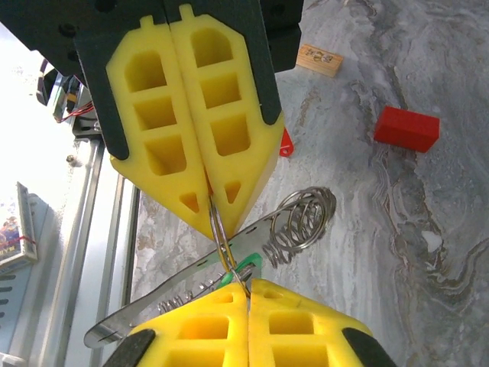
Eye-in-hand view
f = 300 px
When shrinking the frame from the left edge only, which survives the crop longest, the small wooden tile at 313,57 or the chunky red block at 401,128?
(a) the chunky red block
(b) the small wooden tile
(a) the chunky red block

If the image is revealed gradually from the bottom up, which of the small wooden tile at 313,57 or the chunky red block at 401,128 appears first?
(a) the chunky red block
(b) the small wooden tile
(a) the chunky red block

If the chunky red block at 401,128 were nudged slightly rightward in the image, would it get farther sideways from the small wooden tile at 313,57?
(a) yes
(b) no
(a) yes

